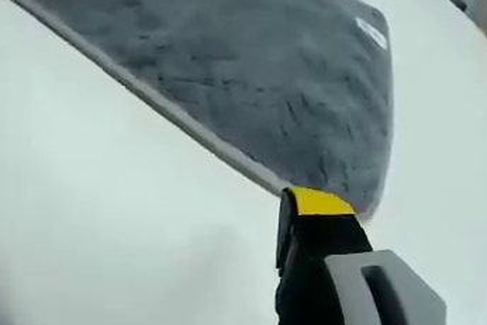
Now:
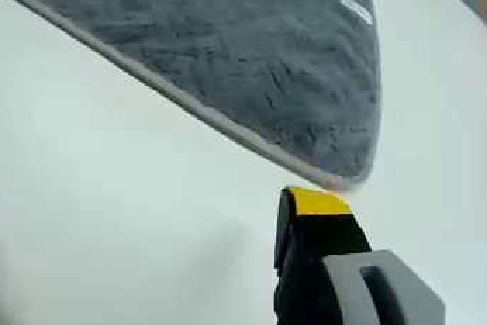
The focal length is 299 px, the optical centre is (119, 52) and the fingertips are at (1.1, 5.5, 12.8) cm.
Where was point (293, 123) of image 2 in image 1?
[306, 159]
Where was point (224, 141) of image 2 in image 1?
[237, 176]
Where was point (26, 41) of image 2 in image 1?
[35, 56]
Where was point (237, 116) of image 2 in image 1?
[251, 150]
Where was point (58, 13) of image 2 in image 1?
[70, 27]
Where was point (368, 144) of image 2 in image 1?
[377, 181]
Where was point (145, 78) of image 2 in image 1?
[160, 106]
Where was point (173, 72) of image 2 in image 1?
[190, 102]
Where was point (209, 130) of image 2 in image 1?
[222, 164]
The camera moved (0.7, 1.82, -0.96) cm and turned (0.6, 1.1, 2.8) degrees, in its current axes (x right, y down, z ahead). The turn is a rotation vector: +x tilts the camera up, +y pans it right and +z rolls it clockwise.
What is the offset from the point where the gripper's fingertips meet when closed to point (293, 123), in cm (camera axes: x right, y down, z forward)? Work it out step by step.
In image 1: (306, 159)
Lens distortion: too large to triangulate
Estimated depth ~ 17.2 cm
Right of the camera ~ 11.6 cm
Down from the camera ~ 4.7 cm
Offset = (right, down, depth) - fingertips = (11.6, 4.7, 17.2) - (1.1, 5.5, 12.8) = (10.5, -0.8, 4.4) cm
Between the fingers? no
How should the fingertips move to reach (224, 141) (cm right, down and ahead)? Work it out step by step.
In image 1: (237, 176)
Lens distortion: too large to triangulate
Estimated depth ~ 17.1 cm
Right of the camera ~ 6.5 cm
Down from the camera ~ 5.5 cm
Offset = (right, down, depth) - fingertips = (6.5, 5.5, 17.1) - (1.1, 5.5, 12.8) = (5.4, 0.0, 4.3) cm
Between the fingers? no
